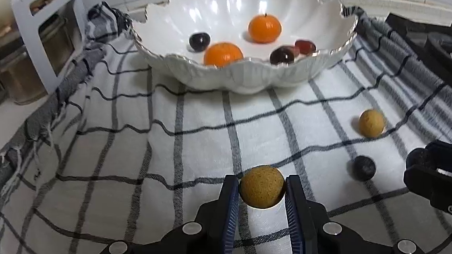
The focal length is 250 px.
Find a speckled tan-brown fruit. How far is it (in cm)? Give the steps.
Location: (263, 184)
Opposite edges: (261, 165), (261, 208)
Apparent size = 208 - 165 = 43 px
Real size ≈ 2.1 cm
Distance = focal length · real size / apparent size = 250 · 2.1 / 43 = 12.2 cm
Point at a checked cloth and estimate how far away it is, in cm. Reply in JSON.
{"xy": [122, 155], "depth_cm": 20.9}
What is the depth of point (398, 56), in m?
0.291
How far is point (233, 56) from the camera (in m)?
0.265
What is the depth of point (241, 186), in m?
0.117
